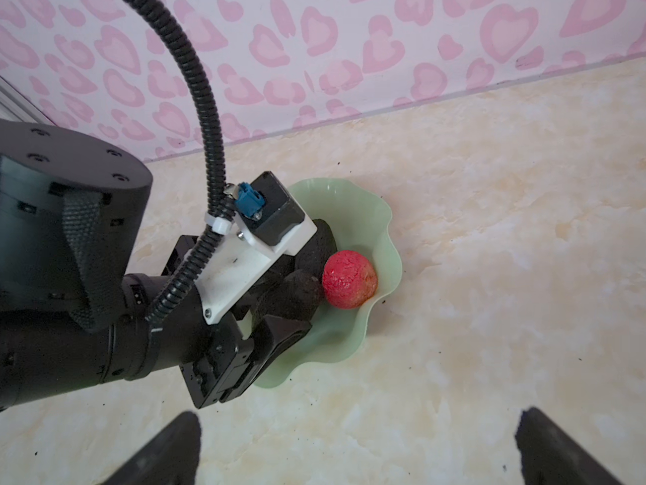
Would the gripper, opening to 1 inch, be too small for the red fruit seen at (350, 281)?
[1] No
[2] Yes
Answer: 2
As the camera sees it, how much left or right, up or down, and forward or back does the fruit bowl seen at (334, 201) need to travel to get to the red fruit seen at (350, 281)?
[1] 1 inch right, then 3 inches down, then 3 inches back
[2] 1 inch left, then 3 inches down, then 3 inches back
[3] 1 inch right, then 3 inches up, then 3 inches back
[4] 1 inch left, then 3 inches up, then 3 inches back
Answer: 1
